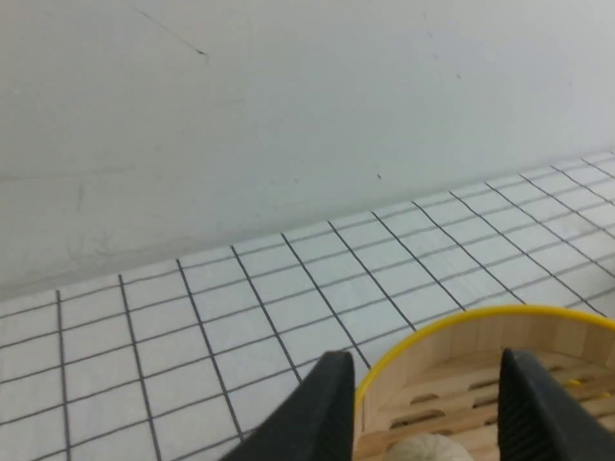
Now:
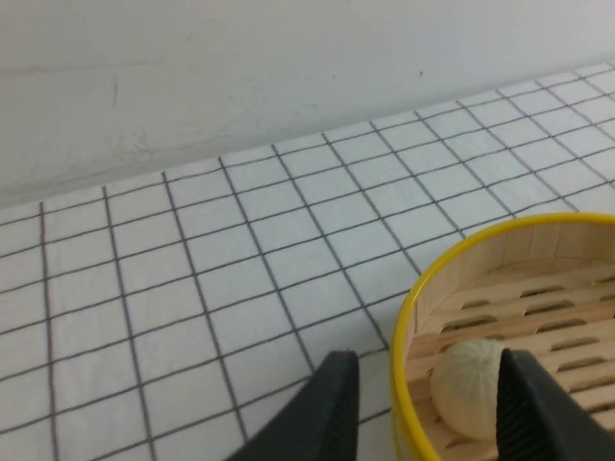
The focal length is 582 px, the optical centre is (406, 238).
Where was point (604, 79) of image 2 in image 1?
[548, 181]
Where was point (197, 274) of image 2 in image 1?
[144, 378]
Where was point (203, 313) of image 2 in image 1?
[147, 419]
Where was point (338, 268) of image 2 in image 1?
[289, 367]
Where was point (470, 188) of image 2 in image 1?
[423, 284]
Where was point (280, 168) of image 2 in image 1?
[237, 268]
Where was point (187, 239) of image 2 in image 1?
[137, 342]
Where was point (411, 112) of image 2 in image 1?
[368, 212]
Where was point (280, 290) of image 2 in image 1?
[227, 392]
